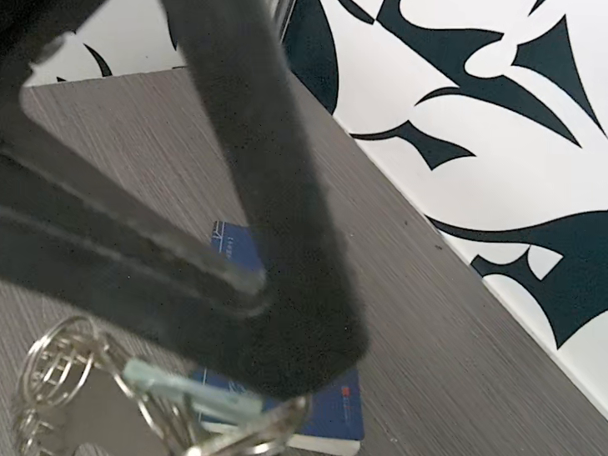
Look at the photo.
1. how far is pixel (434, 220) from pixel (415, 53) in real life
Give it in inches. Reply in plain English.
Approximately 7.5 inches.
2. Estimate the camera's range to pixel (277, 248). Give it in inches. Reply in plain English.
It's about 2.8 inches away.
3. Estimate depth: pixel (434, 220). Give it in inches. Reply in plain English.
I'd say 27.4 inches.
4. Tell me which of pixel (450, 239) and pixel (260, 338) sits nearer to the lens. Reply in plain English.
Closer: pixel (260, 338)
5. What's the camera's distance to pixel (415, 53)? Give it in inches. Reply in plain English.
Close to 25.9 inches.
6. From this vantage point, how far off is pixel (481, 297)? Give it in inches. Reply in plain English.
Pixel (481, 297) sits about 23.9 inches away.
